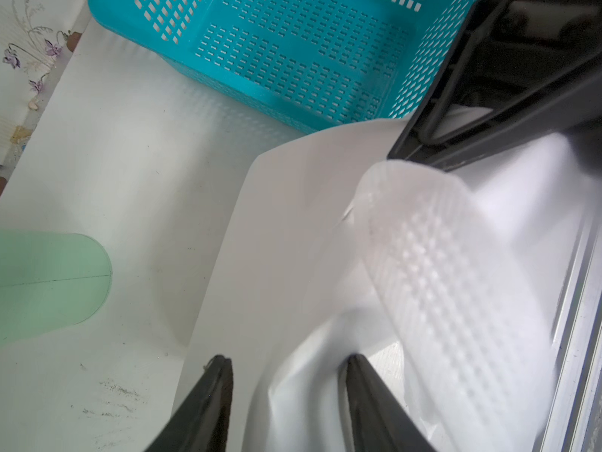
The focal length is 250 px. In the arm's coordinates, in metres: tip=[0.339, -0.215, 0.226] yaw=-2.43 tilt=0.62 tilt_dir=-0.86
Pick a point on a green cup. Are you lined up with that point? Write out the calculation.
Green cup: pixel (20, 289)
Going straight down, the gripper lands at: (291, 295)
Offset right in the picture ≈ -0.225 m
Offset up in the picture ≈ 0.016 m
Picture right, in the arm's axes = (cos(yaw), sin(yaw)) = (cos(-2.43), sin(-2.43)) = (-0.757, -0.653)
Picture up, in the arm's axes = (-sin(yaw), cos(yaw)) = (0.653, -0.757)
Move = offset right × picture right + offset up × picture up = -0.225 × (-0.757, -0.653) + 0.016 × (0.653, -0.757) = (0.181, 0.135) m
Target = tip + move = (0.339, -0.215) + (0.181, 0.135) = (0.520, -0.080) m
Length of the move = √(0.181² + 0.135²) = 0.226 m
Lined up (within 0.02 m)? 0.226 ≥ 0.02, so no
